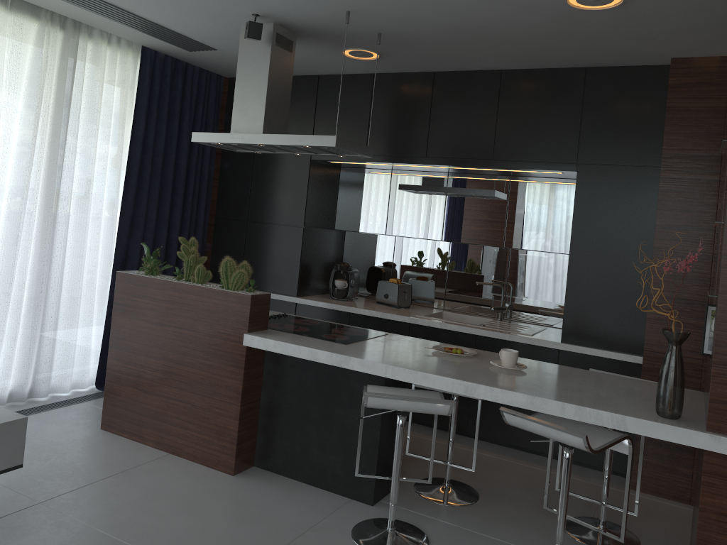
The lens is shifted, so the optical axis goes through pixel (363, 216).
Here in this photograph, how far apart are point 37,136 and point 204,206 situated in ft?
5.09

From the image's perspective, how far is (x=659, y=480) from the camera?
3.61 m

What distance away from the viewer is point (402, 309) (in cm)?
488

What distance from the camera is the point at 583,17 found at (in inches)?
125

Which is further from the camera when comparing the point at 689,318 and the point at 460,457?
the point at 460,457

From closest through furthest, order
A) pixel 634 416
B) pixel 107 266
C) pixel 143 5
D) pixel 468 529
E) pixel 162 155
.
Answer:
1. pixel 634 416
2. pixel 468 529
3. pixel 143 5
4. pixel 107 266
5. pixel 162 155

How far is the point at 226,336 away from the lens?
3.39 metres

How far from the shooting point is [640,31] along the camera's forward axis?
3.31 meters

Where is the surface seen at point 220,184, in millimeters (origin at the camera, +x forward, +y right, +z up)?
(5439, -1241, 275)

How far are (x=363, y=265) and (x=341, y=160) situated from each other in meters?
1.08

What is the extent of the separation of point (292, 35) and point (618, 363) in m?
2.88

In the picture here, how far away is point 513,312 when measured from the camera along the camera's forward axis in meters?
4.87

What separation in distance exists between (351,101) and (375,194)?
0.83 m

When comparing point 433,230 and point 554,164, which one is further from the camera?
point 433,230

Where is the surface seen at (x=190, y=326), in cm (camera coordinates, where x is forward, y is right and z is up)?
(351, -97, -61)

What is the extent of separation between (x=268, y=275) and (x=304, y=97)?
148cm

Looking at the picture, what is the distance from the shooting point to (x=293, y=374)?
3.39m

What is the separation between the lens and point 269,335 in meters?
3.33

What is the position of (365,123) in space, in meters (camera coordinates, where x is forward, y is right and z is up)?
(4.80, 0.02, 0.71)

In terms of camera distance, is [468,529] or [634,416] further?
[468,529]

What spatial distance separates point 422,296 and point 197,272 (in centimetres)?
222

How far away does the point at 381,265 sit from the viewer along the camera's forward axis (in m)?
5.42

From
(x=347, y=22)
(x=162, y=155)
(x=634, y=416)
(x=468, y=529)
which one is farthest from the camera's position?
(x=162, y=155)
